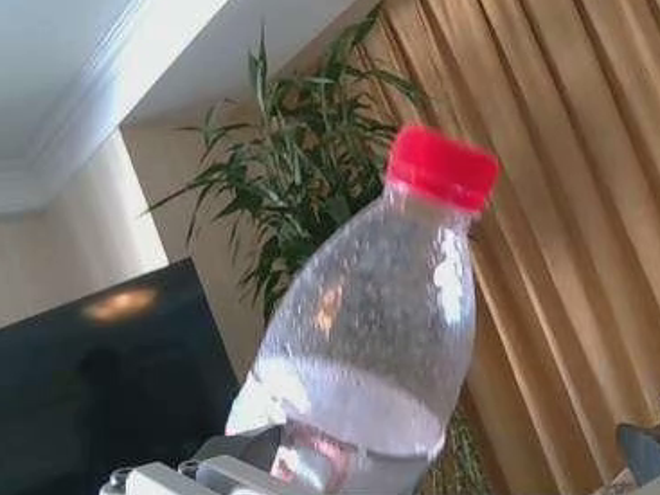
The point at (473, 98) is at a depth of 8.5 feet.
The nearer to the camera, of the point at (441, 78) and the point at (623, 56), is the point at (623, 56).
Measured from the camera, the point at (632, 141) is 7.2 feet away.
The point at (44, 353) is at a depth of 7.6 feet.
The camera sees the point at (579, 245) at a depth of 7.8 feet.
The estimated depth of the point at (466, 116) from the camera is 8.6 feet.
The real-world distance between the point at (473, 98) and the point at (441, 78) is approximately 0.5 feet.
